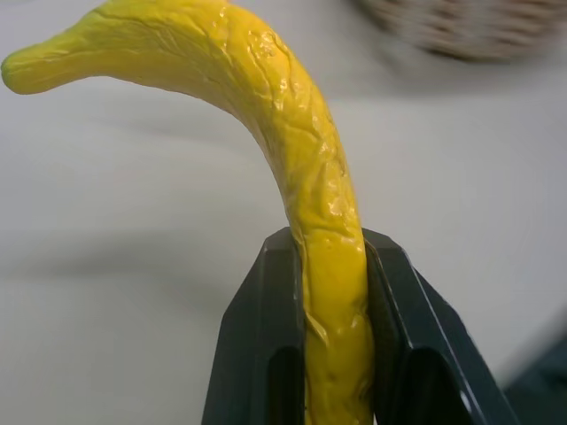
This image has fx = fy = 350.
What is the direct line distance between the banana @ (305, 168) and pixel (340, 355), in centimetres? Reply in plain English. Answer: Close to 3.9 centimetres.
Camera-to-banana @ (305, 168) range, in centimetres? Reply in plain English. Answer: Approximately 7.7 centimetres.
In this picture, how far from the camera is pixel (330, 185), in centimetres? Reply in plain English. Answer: 7.4 centimetres or so.
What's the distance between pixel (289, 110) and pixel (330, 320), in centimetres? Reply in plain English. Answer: About 4.6 centimetres, straight-line.
